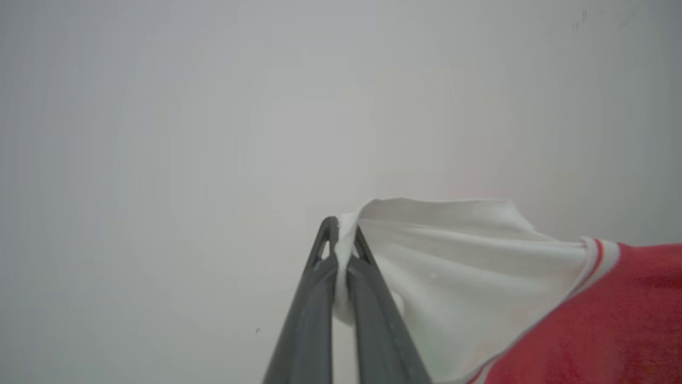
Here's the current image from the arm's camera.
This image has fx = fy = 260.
In camera coordinates, the plain pale wall seen at (212,106) has a depth of 33.0 cm.
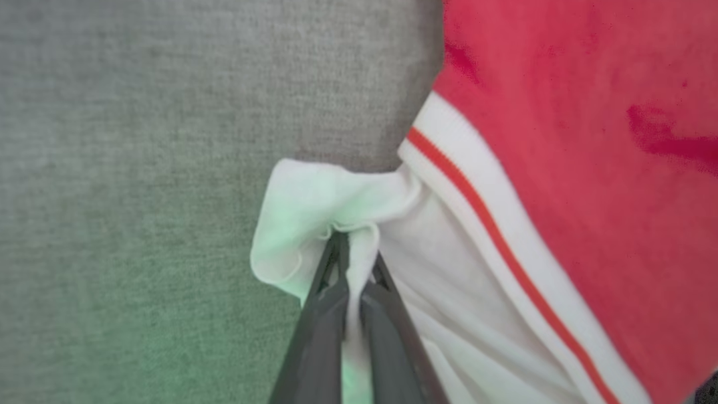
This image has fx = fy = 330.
In camera coordinates, pixel (200,218) has a depth of 8.5 cm.
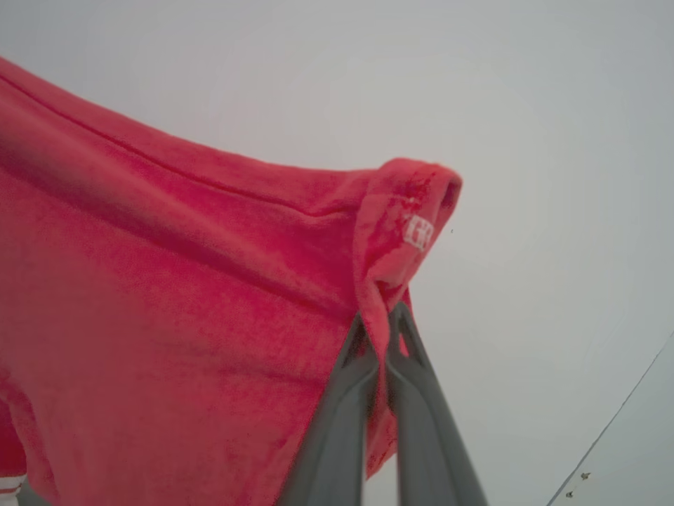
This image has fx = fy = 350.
In camera coordinates, pixel (441,88) has a depth of 29.0 cm.
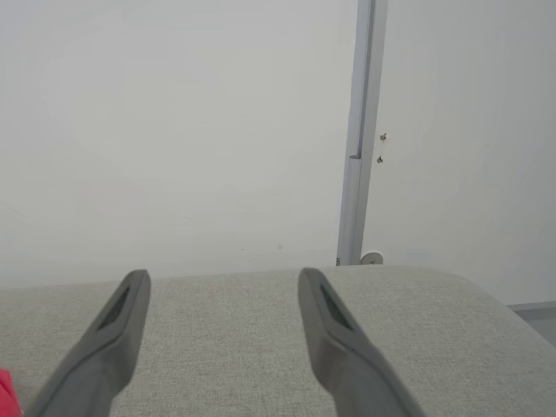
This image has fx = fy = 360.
In camera coordinates, pixel (420,11) has a depth of 60.0 cm.
